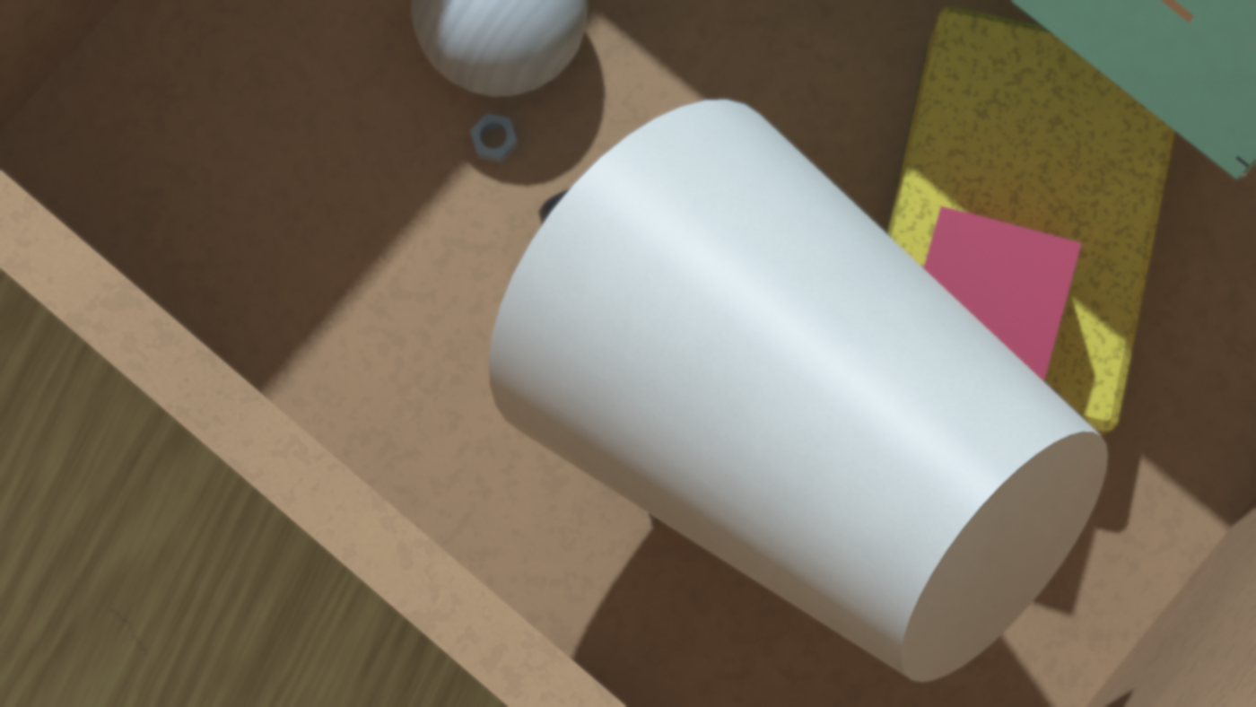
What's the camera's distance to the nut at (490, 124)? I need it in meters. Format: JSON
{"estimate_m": 0.550}
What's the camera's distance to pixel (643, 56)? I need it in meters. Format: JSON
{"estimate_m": 0.556}
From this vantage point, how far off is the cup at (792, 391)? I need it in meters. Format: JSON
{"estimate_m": 0.425}
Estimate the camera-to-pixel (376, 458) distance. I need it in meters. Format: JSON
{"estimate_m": 0.541}
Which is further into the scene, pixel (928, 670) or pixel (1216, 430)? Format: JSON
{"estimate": "pixel (1216, 430)"}
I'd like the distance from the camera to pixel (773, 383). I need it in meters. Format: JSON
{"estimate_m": 0.426}
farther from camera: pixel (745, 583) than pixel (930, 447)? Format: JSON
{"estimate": true}
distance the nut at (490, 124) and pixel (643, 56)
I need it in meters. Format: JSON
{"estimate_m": 0.040}
